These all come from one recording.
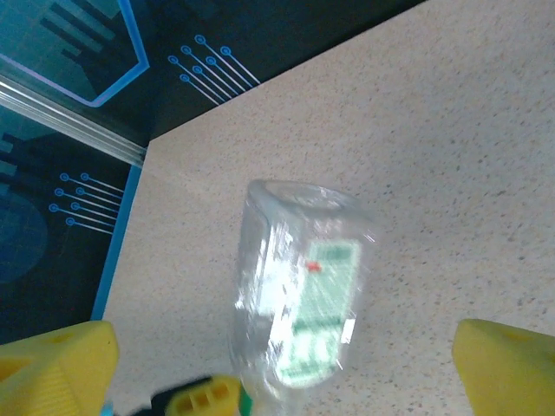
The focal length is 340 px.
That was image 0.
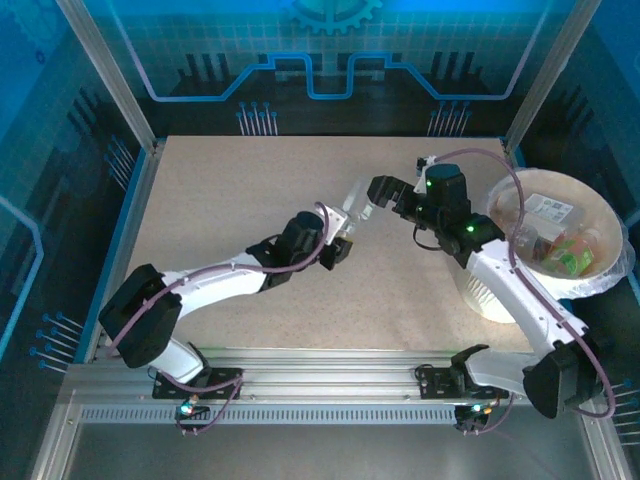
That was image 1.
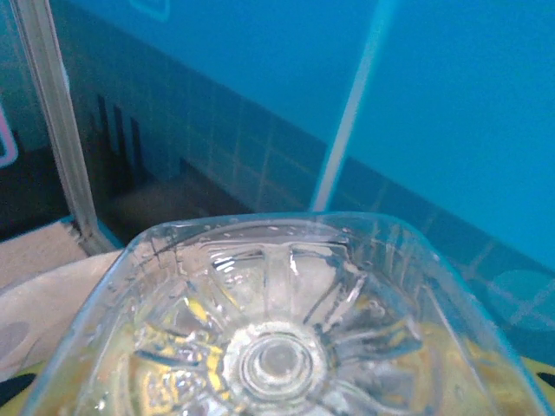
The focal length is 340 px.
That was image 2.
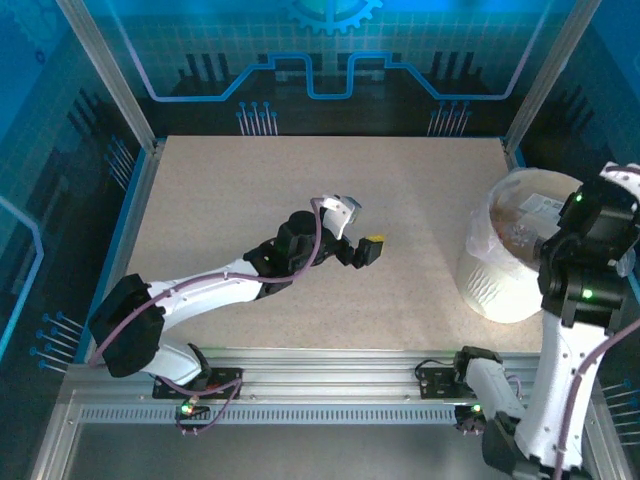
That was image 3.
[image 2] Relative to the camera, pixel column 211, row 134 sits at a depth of 0.343 meters.
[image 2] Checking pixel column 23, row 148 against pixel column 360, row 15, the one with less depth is pixel column 360, row 15.
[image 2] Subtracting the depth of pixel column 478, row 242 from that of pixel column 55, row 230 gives 0.442 meters.
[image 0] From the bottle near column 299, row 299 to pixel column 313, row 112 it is 0.396 meters.
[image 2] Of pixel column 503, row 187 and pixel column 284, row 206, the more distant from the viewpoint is pixel column 284, row 206.
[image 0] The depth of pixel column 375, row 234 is 0.370 meters.
